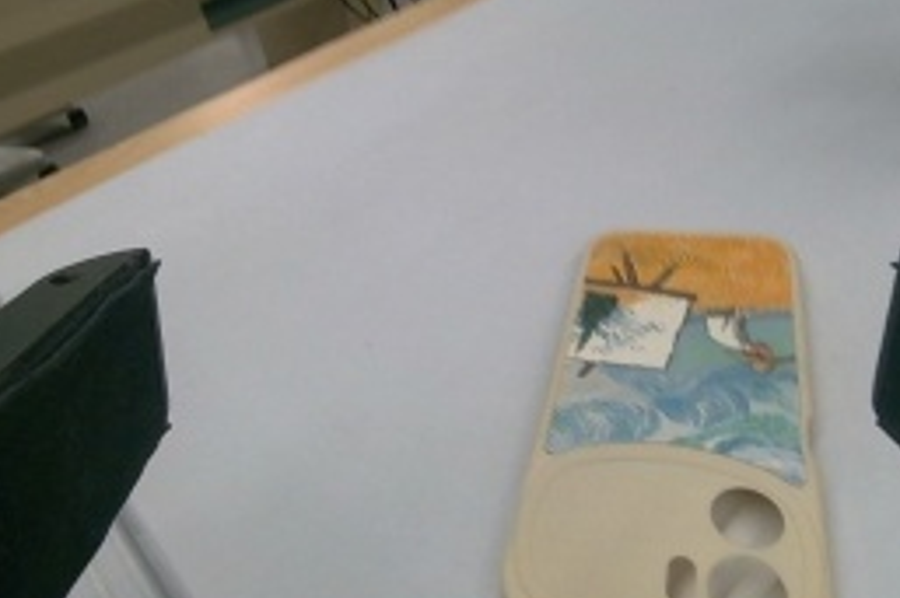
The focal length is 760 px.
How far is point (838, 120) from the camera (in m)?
0.375
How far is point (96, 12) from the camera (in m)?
1.418
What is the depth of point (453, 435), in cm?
25.7
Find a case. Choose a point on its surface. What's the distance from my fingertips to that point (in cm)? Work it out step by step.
Where the fingertips would meet: pixel (500, 279), depth ≈ 11.4 cm
Case: pixel (681, 442), depth ≈ 22.5 cm
Forward = object depth − fingertip depth = 22.5 − 11.4 = 11.1 cm
Right of the fingertips ≈ 6.3 cm
Down from the fingertips ≈ 5.6 cm
Distance = √(forward² + right² + down²) = √(11.1² + 6.3² + 5.6²) = 13.9 cm
